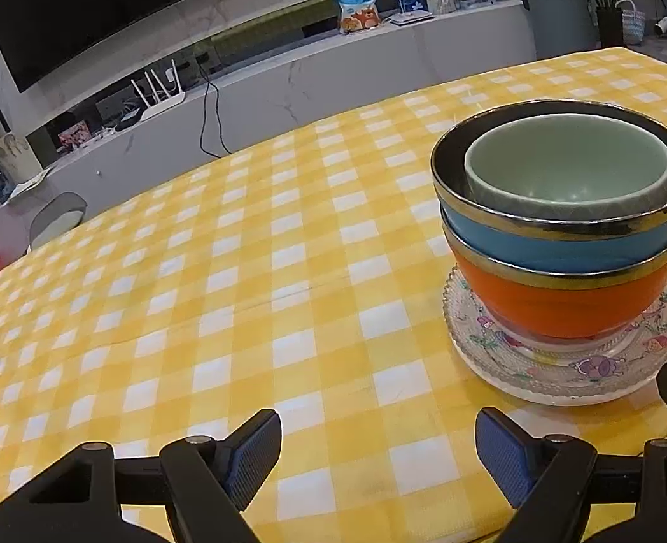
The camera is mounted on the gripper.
> Who's closer to the camera, pixel 49,278 or pixel 490,433?
In the depth comparison of pixel 49,278 and pixel 490,433, the closer one is pixel 490,433.
> Estimate how far from the lens the yellow-and-white checked tablecloth at pixel 223,287 is. Use centimetres.
In this image, the depth of the yellow-and-white checked tablecloth at pixel 223,287 is roughly 40.5 cm.
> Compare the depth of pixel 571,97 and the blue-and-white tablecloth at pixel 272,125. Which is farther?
This image doesn't seem to have a blue-and-white tablecloth in it.
> What's the depth to pixel 548,197? Use centimetres.
The distance from the camera to pixel 548,197 comes out to 21.6 cm.
